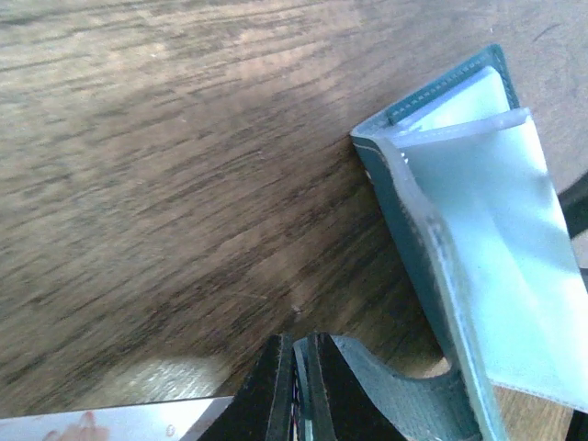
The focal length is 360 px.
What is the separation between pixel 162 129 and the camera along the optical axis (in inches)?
3.22

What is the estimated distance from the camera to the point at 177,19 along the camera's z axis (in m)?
0.085

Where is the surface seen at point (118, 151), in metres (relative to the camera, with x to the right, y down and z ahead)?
(-0.038, -0.015, 0.076)

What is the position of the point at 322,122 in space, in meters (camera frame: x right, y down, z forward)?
(0.008, -0.032, 0.114)

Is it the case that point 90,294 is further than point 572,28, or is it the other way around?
point 572,28

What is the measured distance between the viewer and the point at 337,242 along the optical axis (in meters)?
0.115

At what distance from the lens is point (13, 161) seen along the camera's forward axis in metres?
0.065

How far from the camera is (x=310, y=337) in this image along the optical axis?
0.288ft

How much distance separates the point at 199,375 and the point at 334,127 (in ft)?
0.270

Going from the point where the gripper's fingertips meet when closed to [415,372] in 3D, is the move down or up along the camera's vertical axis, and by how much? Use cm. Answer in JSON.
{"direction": "down", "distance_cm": 2.3}

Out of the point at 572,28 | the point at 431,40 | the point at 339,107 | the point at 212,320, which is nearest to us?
the point at 212,320

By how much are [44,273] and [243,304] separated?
4.4cm

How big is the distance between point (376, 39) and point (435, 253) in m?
0.086

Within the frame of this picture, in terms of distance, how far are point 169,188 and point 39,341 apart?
39mm

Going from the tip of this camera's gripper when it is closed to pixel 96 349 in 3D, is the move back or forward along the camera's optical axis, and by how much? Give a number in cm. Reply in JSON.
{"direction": "back", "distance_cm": 2.4}

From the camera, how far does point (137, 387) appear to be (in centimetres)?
7.6

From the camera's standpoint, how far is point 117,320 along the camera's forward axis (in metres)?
0.074

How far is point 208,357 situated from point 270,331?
0.018 metres

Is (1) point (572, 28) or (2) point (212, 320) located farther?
(1) point (572, 28)

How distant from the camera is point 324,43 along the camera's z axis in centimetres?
11.6

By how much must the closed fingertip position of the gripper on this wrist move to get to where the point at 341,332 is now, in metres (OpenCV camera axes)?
(0.013, 0.000, 0.019)

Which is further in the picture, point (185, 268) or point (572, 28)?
point (572, 28)

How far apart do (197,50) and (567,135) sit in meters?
0.304

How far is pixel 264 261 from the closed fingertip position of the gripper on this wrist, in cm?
2.6

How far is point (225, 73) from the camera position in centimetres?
9.3

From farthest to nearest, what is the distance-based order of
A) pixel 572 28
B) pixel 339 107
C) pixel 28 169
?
pixel 572 28
pixel 339 107
pixel 28 169

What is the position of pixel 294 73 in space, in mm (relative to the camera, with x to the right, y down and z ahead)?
(-1, -45, 107)
